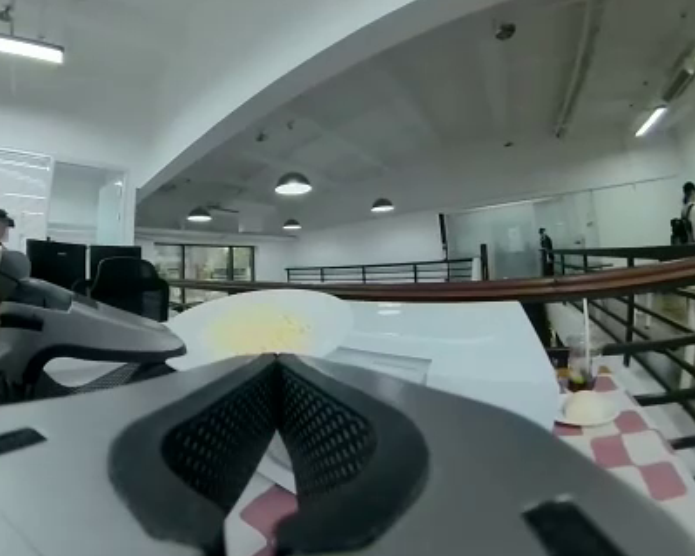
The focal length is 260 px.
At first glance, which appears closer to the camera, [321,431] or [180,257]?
[321,431]

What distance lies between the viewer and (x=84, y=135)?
177.5 cm

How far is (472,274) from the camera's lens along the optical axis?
17.500 ft

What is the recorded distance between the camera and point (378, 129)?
3.716m

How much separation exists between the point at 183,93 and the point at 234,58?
3.018ft

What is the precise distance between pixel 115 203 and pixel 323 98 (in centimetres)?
294.6

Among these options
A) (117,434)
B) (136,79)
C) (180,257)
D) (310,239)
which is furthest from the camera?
(310,239)

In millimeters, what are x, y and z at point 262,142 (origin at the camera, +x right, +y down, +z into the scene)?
(-1237, -2054, 3474)

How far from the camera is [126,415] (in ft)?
0.169

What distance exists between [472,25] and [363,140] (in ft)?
7.846

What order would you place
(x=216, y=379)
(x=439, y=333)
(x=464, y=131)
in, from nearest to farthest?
(x=216, y=379)
(x=439, y=333)
(x=464, y=131)

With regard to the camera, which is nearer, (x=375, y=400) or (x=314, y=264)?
(x=375, y=400)

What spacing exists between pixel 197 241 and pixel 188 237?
19.7 cm

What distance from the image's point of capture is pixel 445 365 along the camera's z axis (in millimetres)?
217

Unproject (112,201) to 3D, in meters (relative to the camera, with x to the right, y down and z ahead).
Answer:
(-2.808, -0.848, 2.269)

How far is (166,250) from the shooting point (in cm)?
447.9

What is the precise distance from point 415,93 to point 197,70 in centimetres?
261.5

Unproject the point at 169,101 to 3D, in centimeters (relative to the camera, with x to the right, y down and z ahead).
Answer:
(-186.4, -189.2, 200.4)

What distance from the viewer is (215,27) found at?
4.947ft

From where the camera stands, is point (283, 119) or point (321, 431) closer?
point (321, 431)

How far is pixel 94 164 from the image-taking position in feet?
6.395

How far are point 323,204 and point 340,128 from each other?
219.8 cm

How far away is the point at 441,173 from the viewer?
493.7 cm
